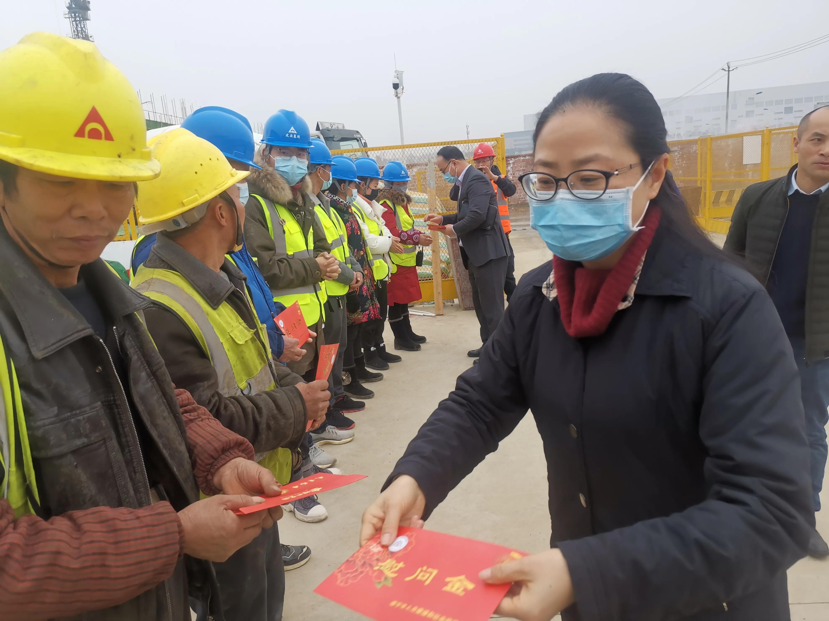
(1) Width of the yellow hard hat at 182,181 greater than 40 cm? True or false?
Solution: False
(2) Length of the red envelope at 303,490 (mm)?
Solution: 171 mm
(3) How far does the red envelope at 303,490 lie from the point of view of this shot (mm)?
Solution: 845 mm
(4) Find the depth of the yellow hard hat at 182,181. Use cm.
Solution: 113.3 cm
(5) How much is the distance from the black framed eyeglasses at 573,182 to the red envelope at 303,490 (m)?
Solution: 0.510 m
